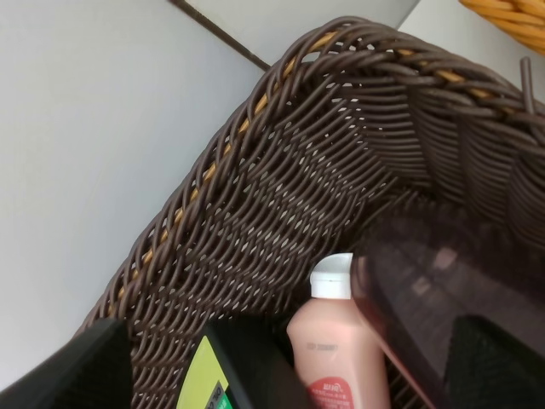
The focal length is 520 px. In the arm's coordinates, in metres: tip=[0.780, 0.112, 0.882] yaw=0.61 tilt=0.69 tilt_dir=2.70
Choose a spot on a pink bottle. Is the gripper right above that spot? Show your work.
Pink bottle: pixel (336, 358)
Going straight down, the gripper lands at: (379, 319)
Offset right in the picture ≈ -0.019 m
Offset up in the picture ≈ -0.016 m
Picture right, in the arm's axes = (cos(yaw), sin(yaw)) = (cos(0.61), sin(0.61)) = (0.820, 0.573)
Picture up, in the arm's axes = (-sin(yaw), cos(yaw)) = (-0.573, 0.820)
Move = offset right · picture right + offset up · picture up = -0.019 · (0.820, 0.573) + (-0.016) · (-0.573, 0.820) = (-0.006, -0.024) m
Target = tip + move = (0.780, 0.112) + (-0.006, -0.024) = (0.774, 0.088) m
Length of the move = √((-0.006)² + (-0.024)²) = 0.025 m
Lined up (within 0.02 m)? 0.025 ≥ 0.02, so no
